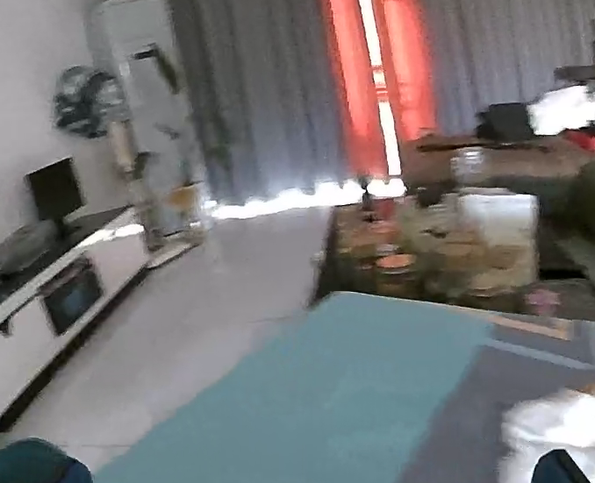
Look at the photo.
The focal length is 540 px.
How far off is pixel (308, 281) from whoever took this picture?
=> I'd estimate 269.4 cm.
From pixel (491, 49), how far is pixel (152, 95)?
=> Around 241.9 cm, point to point.
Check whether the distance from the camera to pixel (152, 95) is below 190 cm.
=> Nope.
